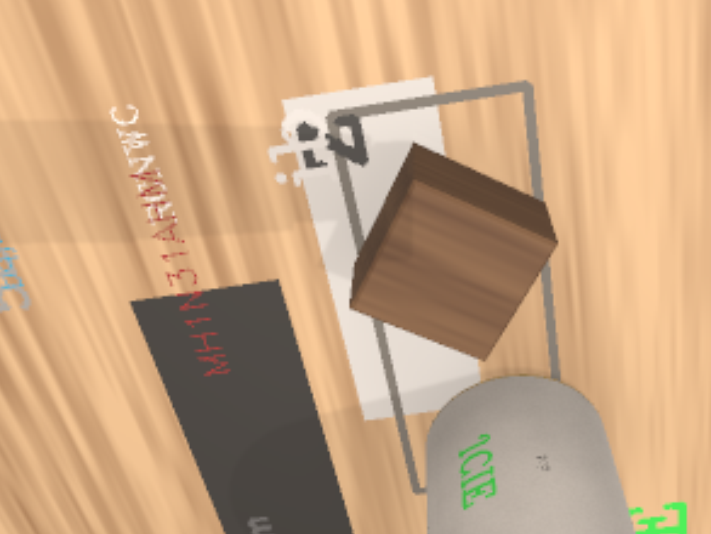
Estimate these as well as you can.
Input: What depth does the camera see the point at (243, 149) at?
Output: 21.4 centimetres
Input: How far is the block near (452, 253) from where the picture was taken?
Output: 19.7 centimetres
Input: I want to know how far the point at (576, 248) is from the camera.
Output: 22.1 centimetres
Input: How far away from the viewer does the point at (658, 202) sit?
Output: 21.4 centimetres
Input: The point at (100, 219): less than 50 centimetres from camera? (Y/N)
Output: Y
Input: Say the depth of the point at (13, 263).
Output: 23.2 centimetres
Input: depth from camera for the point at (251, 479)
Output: 26.4 centimetres
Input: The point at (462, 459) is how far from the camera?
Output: 21.6 centimetres
